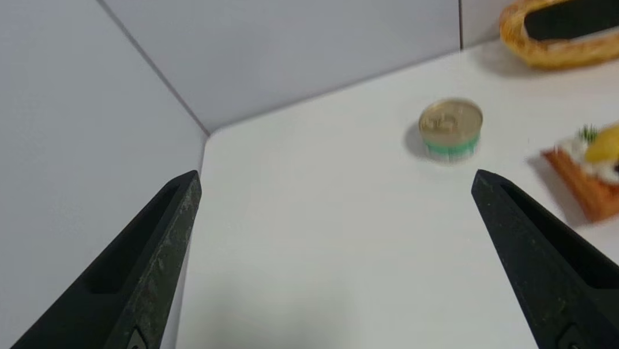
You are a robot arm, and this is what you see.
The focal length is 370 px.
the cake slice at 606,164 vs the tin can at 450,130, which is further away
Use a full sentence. Out of the cake slice at 606,164 and the tin can at 450,130, the one further from the camera is the tin can.
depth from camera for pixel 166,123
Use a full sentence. In this image, the depth of pixel 166,123 is roughly 51.7 centimeters.
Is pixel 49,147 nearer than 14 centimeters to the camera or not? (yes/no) no
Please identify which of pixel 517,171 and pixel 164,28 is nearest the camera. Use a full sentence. Comparing pixel 517,171 and pixel 164,28, the smaller distance from the camera belongs to pixel 517,171.
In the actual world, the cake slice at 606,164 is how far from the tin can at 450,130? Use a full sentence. The distance of the cake slice at 606,164 from the tin can at 450,130 is about 13.9 centimeters.
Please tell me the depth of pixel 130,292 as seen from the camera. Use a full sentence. The depth of pixel 130,292 is 7.2 centimeters.
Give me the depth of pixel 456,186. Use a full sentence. From the lens, pixel 456,186 is about 40.1 centimeters away.
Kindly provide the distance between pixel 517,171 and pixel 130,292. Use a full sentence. In the real scene, pixel 517,171 and pixel 130,292 are separated by 40.4 centimeters, point to point.
